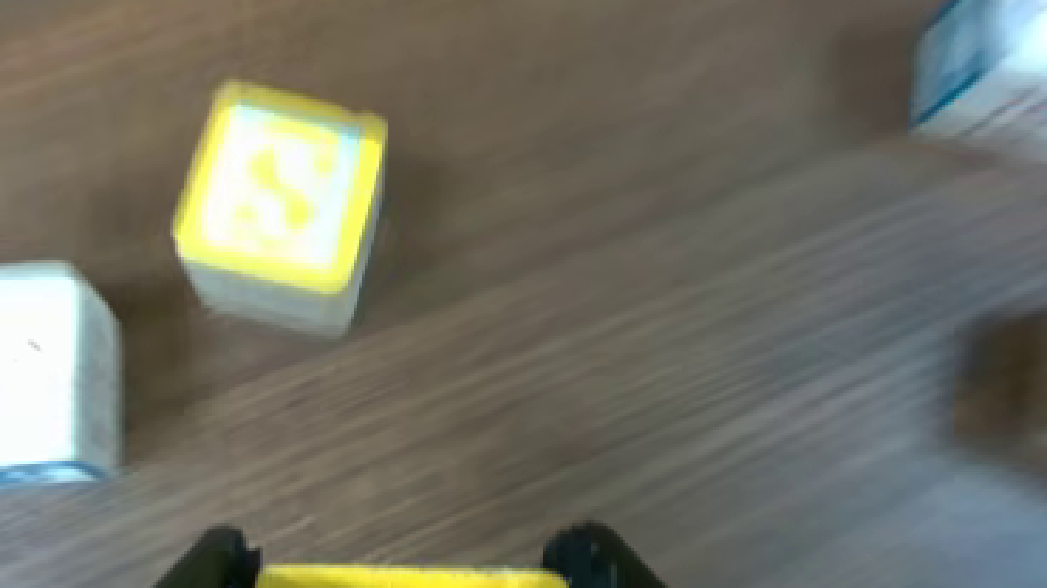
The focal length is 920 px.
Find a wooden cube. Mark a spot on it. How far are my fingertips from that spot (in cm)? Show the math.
Where the fingertips would meet: pixel (403, 572), depth ≈ 9.5 cm
Wooden cube: pixel (275, 221), depth ≈ 15.2 cm
Forward = object depth - fingertip depth = 15.2 - 9.5 = 5.7 cm
Right of the fingertips ≈ -2.2 cm
Down from the fingertips ≈ -3.8 cm
Distance = √(forward² + right² + down²) = √(5.7² + (-2.2)² + (-3.8)²) = 7.2 cm
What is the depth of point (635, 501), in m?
0.17
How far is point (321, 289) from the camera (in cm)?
15.1
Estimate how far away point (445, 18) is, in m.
0.20
